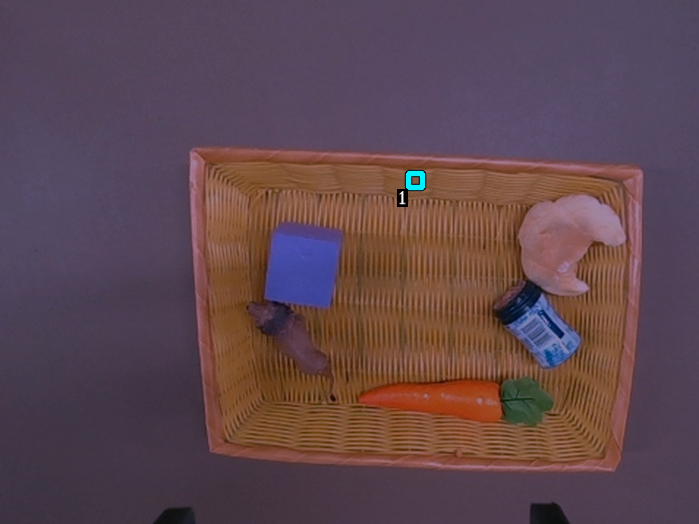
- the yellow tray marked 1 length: 40 cm
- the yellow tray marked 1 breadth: 28 cm
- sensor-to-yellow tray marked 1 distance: 51 cm
